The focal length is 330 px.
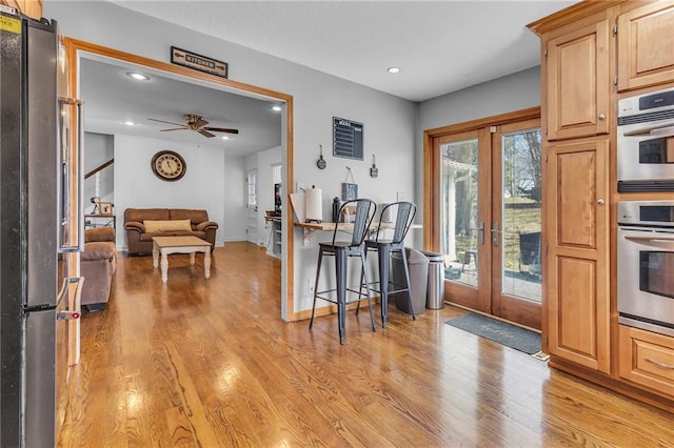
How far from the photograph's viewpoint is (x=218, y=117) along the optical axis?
5.61 m

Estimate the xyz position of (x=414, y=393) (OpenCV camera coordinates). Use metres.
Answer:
(0.47, 1.03, 2.00)

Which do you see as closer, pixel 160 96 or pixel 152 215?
pixel 160 96

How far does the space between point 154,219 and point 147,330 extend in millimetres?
5149

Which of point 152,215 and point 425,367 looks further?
point 152,215

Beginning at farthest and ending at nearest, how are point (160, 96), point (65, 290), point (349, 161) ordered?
point (160, 96)
point (349, 161)
point (65, 290)

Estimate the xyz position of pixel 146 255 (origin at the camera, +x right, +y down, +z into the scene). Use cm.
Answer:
(-407, 67, 709)

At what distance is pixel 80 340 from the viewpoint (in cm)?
268

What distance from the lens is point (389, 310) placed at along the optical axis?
3.62 m

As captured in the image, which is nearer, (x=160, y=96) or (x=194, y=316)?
(x=194, y=316)

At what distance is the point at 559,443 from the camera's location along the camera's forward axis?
5.18 ft

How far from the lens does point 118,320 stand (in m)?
3.18

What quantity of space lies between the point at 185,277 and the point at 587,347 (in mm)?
4961

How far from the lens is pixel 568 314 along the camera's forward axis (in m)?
2.22

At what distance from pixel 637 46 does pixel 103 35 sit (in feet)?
10.9

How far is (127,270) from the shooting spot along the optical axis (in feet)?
18.0

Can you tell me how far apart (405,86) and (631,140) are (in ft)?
7.39

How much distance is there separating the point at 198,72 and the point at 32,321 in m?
2.19

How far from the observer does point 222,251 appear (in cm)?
770

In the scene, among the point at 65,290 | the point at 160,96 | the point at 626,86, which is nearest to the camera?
the point at 65,290

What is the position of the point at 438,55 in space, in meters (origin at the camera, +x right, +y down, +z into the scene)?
(0.90, -1.50, 2.93)

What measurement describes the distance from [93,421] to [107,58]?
88.8 inches

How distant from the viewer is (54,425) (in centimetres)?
101
